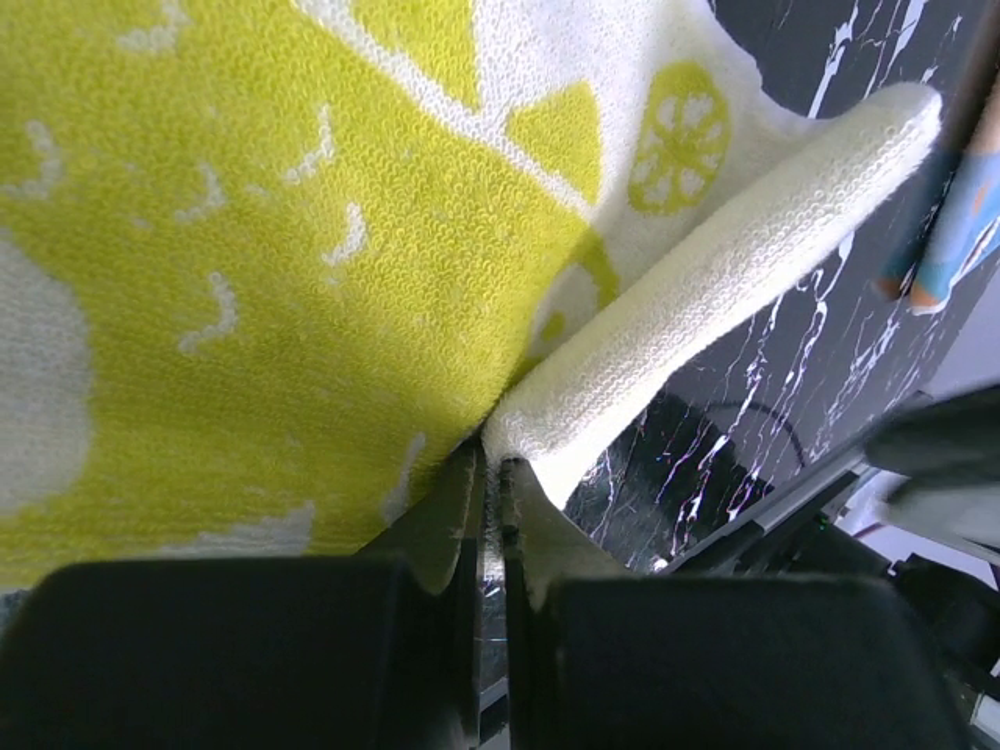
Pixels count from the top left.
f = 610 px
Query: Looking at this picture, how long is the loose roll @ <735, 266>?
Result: 11.3 cm.
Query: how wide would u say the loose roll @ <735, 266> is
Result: 2.3 cm.
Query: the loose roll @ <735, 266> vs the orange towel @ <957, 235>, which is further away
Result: The orange towel.
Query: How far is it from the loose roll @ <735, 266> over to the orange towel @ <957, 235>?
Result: 29.2 cm.
